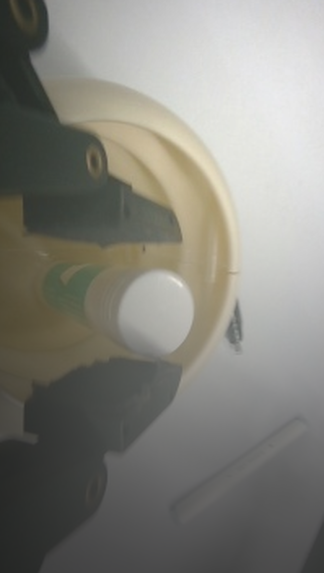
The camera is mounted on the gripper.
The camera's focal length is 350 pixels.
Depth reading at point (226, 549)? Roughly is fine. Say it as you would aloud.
thirty-one centimetres

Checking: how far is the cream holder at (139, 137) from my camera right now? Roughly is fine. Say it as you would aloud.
ten centimetres

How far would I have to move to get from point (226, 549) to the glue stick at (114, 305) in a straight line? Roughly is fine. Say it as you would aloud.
thirty-two centimetres

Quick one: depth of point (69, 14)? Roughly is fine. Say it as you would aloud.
sixteen centimetres

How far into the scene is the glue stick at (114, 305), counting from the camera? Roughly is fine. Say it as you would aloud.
nine centimetres

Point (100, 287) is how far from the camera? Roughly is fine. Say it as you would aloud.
ten centimetres

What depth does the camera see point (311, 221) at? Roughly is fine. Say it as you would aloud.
twenty-nine centimetres

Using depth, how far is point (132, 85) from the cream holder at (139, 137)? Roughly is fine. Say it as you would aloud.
eleven centimetres

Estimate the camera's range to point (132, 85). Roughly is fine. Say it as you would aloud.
nineteen centimetres

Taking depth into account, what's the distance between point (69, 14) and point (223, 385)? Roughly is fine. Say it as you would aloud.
twenty-five centimetres

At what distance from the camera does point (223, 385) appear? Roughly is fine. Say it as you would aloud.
twenty-seven centimetres

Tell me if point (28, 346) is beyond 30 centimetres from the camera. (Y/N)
N

